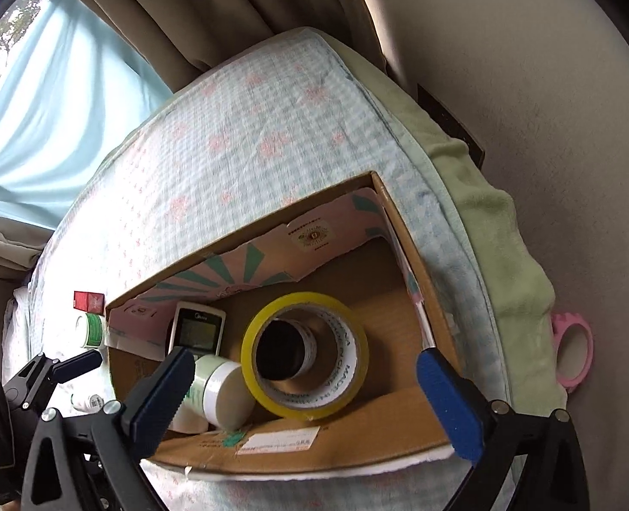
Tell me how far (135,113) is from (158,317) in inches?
34.16

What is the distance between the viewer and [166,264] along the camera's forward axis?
0.340m

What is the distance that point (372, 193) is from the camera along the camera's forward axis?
16.8cm

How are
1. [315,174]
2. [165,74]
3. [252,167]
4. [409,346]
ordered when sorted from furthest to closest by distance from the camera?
[165,74] → [252,167] → [315,174] → [409,346]

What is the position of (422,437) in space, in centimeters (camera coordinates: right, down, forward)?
(6.2, 9.9, 11.1)

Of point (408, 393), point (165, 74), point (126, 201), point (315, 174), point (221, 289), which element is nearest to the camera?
point (408, 393)

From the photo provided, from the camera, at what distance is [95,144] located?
694 mm

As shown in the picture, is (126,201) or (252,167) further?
(126,201)

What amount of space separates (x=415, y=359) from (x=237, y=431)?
0.588 feet

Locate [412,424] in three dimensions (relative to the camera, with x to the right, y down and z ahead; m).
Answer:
(0.061, 0.102, 0.129)

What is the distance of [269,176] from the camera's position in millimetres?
317

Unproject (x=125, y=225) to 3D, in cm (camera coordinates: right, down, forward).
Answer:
(-36.6, -6.6, 41.8)

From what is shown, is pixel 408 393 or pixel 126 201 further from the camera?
pixel 126 201

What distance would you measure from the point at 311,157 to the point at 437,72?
14.99 inches

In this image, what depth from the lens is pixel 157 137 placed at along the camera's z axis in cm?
47.0

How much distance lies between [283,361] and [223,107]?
0.434 m

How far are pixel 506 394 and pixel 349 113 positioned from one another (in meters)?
0.357

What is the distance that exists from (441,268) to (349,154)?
0.162 meters

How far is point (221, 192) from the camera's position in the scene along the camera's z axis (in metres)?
0.339

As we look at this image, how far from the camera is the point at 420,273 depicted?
13.2 centimetres

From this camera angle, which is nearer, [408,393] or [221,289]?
[408,393]

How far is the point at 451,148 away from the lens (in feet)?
0.875

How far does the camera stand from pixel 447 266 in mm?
212
